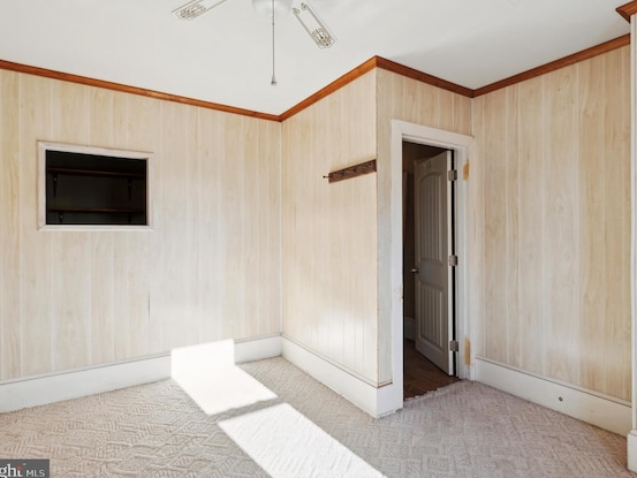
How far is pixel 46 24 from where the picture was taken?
2414 millimetres

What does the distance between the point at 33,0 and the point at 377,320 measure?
2.90 metres

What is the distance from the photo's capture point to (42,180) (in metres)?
3.10

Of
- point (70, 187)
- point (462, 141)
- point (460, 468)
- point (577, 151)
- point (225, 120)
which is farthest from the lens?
point (70, 187)

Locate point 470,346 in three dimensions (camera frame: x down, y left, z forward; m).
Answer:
(0.99, -1.41, 3.31)

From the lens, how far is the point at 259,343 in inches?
161

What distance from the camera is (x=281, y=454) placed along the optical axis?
2.30 m

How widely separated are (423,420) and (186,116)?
136 inches

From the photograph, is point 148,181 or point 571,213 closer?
point 571,213

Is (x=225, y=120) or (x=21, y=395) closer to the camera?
(x=21, y=395)

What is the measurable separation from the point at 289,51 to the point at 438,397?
9.72ft

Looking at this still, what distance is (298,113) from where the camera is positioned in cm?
387

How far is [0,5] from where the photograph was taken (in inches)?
87.2

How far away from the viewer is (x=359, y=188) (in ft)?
9.66

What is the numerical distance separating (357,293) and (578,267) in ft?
5.42

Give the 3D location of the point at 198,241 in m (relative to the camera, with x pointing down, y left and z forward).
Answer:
(0.02, 1.20, 3.77)

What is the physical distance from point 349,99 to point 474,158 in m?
1.27

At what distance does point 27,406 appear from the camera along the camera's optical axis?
303 centimetres

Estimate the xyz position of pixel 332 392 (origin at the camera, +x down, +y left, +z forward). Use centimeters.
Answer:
(134, -13, 320)

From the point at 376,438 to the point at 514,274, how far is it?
1743 mm

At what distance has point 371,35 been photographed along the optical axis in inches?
95.3

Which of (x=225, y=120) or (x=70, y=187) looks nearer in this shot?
(x=225, y=120)

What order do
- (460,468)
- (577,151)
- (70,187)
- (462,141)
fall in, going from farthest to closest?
(70,187), (462,141), (577,151), (460,468)
